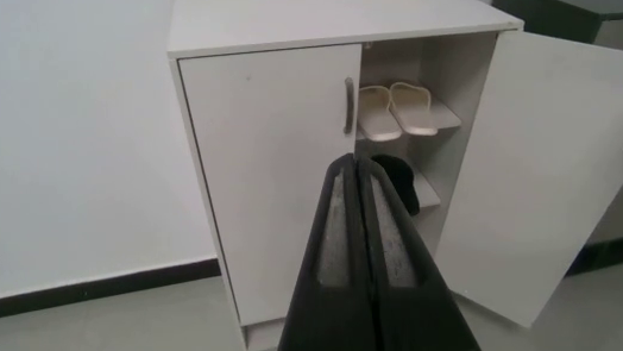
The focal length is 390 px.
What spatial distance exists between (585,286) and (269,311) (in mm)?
980

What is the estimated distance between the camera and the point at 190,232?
1043 millimetres

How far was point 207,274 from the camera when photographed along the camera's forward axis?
1.136 meters

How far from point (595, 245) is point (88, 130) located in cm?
138.4

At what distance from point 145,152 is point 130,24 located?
274mm

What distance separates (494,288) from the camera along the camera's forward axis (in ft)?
2.805

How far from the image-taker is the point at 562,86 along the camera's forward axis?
22.74 inches

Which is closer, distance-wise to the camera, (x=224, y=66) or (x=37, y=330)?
(x=224, y=66)

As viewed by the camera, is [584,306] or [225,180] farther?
[584,306]

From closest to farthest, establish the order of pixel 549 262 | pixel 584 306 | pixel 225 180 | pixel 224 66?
pixel 224 66, pixel 225 180, pixel 549 262, pixel 584 306

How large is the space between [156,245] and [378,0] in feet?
2.654

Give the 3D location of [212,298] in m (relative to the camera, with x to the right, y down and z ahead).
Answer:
(-0.279, 0.346, 1.099)

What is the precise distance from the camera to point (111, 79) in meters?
0.760

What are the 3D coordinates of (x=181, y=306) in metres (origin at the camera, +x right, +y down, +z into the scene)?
(-0.360, 0.363, 1.080)

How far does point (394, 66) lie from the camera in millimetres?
890

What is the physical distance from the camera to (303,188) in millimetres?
667

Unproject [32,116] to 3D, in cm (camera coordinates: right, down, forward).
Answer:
(-53.7, -11.4, 76.7)

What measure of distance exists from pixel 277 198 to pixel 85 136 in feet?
1.482

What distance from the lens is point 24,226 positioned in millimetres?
911

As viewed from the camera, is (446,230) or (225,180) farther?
(446,230)

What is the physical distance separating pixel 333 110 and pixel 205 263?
2.340ft

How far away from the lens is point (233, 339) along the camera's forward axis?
1.014 m

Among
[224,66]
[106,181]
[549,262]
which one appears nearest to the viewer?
[224,66]
